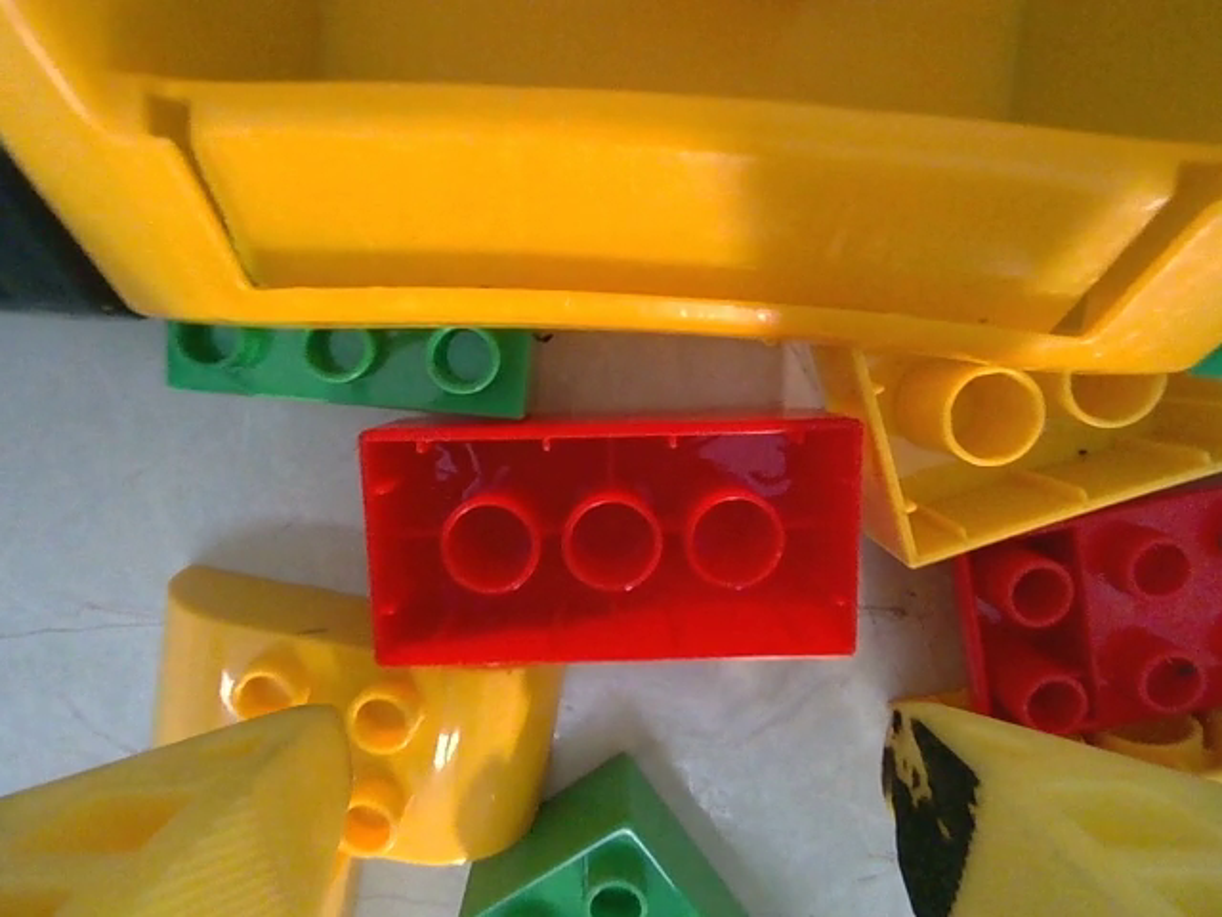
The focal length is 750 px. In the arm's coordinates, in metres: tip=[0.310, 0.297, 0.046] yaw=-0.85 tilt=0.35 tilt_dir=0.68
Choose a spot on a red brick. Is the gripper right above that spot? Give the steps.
Red brick: pixel (611, 541)
Where the gripper would land: (610, 653)
Offset right in the image ≈ 0.001 m
Offset up in the image ≈ 0.023 m
Image right, in the arm's axes = (cos(yaw), sin(yaw)) = (cos(-0.85), sin(-0.85)) = (0.660, -0.751)
Image up, in the arm's axes = (-sin(yaw), cos(yaw)) = (0.751, 0.660)
Move = offset right × image right + offset up × image up = 0.001 × (0.660, -0.751) + 0.023 × (0.751, 0.660) = (0.018, 0.014) m
New position = tip + move = (0.310, 0.297) + (0.018, 0.014) = (0.328, 0.311) m
Length of the move = √(0.018² + 0.014²) = 0.023 m
Lined up (within 0.02 m)? 0.023 ≥ 0.02, so no
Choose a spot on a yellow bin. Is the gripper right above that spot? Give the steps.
Yellow bin: pixel (573, 191)
Where the gripper would land: (610, 653)
Offset right in the image ≈ -0.003 m
Offset up in the image ≈ 0.063 m
Image right, in the arm's axes = (cos(yaw), sin(yaw)) = (cos(-0.85), sin(-0.85)) = (0.660, -0.751)
Image up, in the arm's axes = (-sin(yaw), cos(yaw)) = (0.751, 0.660)
Move = offset right × image right + offset up × image up = -0.003 × (0.660, -0.751) + 0.063 × (0.751, 0.660) = (0.045, 0.044) m
New position = tip + move = (0.310, 0.297) + (0.045, 0.044) = (0.355, 0.341) m
Length of the move = √(0.045² + 0.044²) = 0.063 m
Lined up (within 0.02 m)? 0.063 ≥ 0.02, so no
